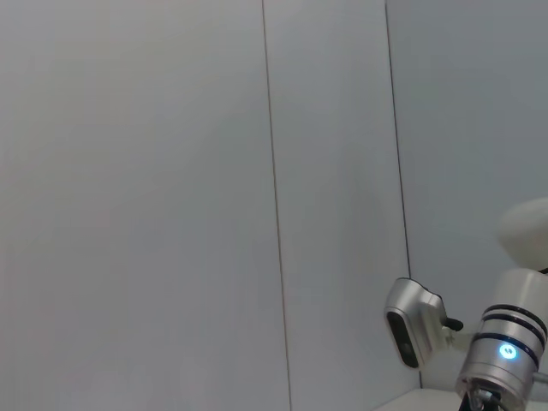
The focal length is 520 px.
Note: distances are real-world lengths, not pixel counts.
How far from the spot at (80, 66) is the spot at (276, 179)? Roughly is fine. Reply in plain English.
Around 12 inches, point to point.
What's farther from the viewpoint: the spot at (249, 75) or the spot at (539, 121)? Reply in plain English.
The spot at (539, 121), by depth.
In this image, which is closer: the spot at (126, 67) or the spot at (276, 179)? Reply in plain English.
The spot at (126, 67) is closer.
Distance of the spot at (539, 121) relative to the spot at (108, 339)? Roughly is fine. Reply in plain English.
About 29 inches, straight-line.
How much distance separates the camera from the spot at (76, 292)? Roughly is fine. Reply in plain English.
Roughly 20 inches from the viewpoint.
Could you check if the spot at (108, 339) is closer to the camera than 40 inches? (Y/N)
Y.
